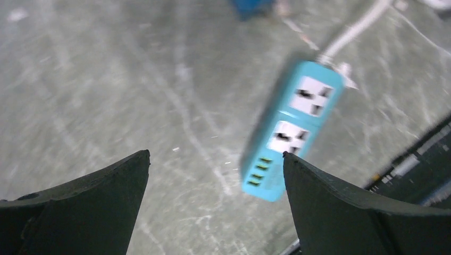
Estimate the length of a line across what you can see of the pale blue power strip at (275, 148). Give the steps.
Physical span ≈ 15.7 cm
Opposite edges: (249, 193), (324, 67)
Span in pixels = √((324 - 249)² + (193 - 67)²) = 147 px
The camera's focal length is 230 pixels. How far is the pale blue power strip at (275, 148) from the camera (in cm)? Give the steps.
Depth = focal length · physical span / span in pixels = 230 · 15.7 / 147 = 24.6 cm
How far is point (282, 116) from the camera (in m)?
0.237
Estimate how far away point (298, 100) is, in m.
0.232
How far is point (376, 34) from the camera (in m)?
0.239
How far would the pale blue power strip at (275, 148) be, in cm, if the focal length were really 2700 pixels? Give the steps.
Depth = focal length · physical span / span in pixels = 2700 · 15.7 / 147 = 288.4 cm
